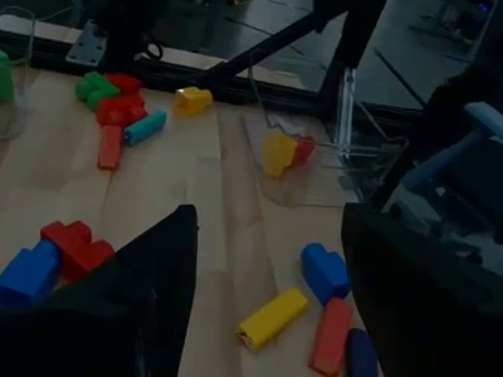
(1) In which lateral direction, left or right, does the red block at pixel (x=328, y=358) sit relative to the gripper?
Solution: right
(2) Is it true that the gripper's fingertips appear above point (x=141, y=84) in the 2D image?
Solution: no
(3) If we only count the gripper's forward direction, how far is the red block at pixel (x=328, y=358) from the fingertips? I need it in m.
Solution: ~0.174 m
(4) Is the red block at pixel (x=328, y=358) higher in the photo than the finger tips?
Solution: no
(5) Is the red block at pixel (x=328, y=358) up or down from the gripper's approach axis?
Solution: down
